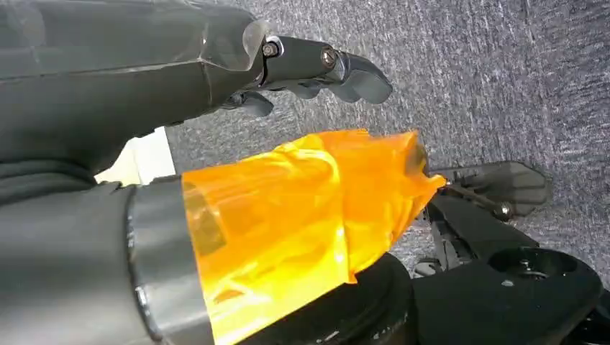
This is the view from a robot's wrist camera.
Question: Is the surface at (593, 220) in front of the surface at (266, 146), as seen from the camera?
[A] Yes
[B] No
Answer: A

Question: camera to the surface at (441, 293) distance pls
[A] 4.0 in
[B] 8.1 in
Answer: B

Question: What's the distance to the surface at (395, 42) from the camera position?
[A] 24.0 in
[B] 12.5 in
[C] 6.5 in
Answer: A

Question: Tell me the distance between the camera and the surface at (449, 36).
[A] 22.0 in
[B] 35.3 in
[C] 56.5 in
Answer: A

